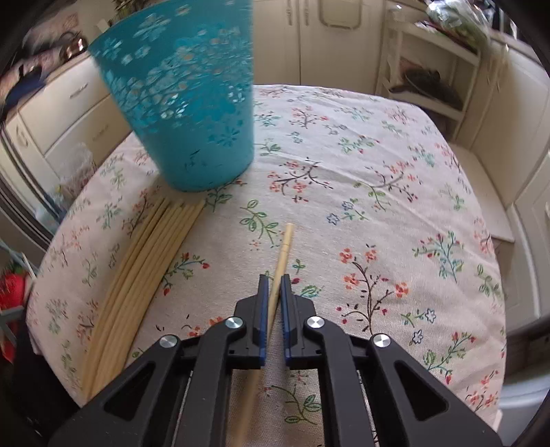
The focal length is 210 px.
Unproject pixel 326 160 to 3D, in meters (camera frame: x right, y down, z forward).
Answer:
(0.049, -0.067, 0.191)

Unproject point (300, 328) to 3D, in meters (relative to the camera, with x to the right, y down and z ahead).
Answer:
(0.010, 0.039, 0.076)

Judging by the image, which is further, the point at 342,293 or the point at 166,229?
the point at 166,229

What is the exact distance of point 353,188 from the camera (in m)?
0.169

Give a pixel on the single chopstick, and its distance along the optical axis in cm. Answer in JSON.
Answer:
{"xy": [285, 240], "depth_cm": 14.6}

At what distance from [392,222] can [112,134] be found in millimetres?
1497

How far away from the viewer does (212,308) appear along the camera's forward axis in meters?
0.122

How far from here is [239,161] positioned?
17.6 centimetres

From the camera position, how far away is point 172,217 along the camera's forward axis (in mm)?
164

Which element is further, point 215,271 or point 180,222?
point 180,222

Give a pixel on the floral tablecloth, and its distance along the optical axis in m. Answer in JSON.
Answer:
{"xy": [378, 172], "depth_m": 0.179}

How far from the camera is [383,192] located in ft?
0.541

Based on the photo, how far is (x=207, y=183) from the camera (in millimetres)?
173

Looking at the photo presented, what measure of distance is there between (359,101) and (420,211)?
0.218m

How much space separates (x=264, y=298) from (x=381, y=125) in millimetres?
257

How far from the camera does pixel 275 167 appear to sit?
0.189 metres

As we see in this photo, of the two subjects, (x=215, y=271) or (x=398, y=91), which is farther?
(x=398, y=91)

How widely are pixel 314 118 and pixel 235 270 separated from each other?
21.2 centimetres

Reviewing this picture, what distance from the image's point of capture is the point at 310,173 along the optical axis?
0.182 m
